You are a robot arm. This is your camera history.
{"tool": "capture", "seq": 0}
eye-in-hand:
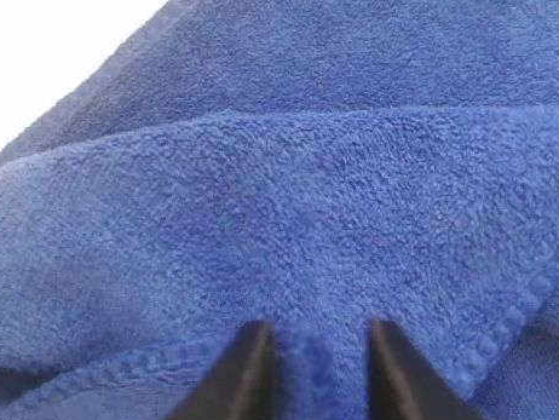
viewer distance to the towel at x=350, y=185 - 0.14m
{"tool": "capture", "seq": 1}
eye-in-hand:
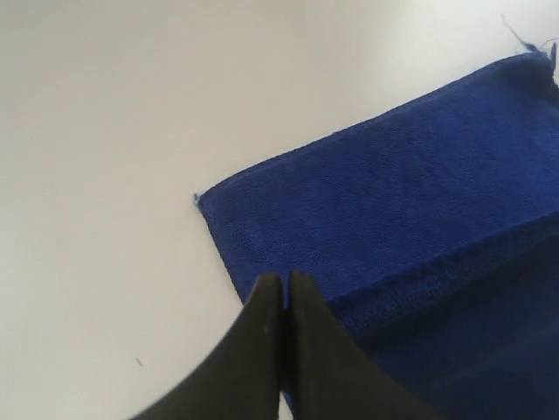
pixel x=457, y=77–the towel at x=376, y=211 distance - 0.14m
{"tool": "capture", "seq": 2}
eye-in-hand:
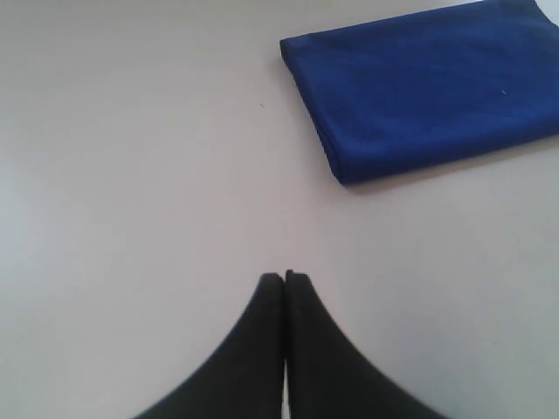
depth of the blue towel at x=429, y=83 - 0.42m
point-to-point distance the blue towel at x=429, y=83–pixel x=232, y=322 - 0.29m
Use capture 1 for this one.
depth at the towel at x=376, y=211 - 0.29m
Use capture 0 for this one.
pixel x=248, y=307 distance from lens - 0.13m
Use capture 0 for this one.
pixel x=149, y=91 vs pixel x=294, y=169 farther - pixel x=149, y=91
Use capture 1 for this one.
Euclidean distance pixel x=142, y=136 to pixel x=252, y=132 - 0.08m
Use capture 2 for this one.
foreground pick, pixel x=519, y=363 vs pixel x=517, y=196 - pixel x=519, y=363
